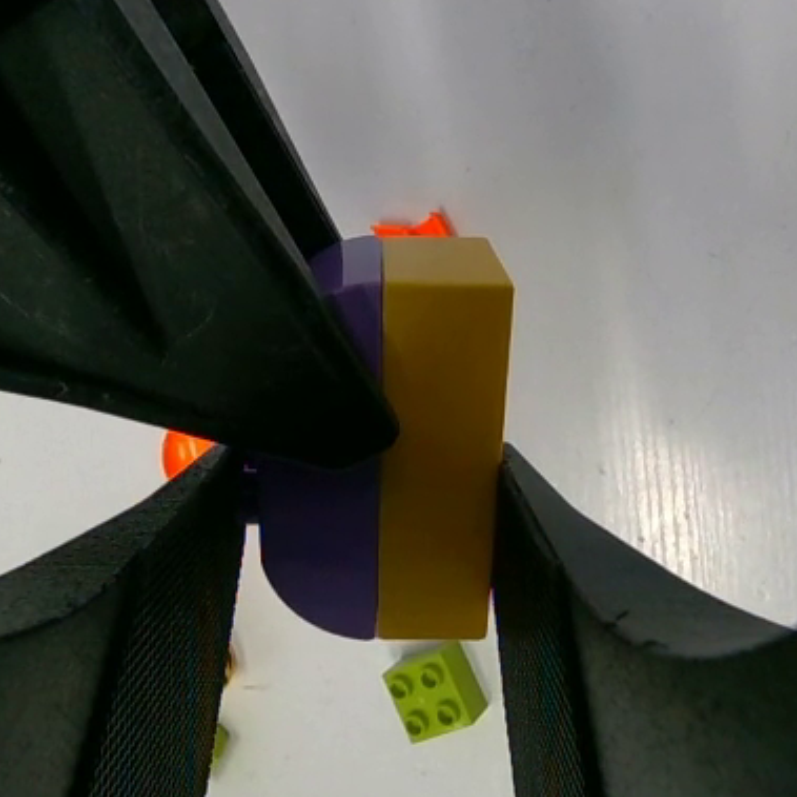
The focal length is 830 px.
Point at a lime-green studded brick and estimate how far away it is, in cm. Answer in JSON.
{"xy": [434, 686], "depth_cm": 34.0}
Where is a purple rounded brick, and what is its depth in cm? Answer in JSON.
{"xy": [316, 514], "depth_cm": 13.5}
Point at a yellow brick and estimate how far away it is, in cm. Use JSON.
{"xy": [448, 287], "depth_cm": 12.2}
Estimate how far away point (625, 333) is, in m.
0.320
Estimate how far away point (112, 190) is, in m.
0.104
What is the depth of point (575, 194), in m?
0.327
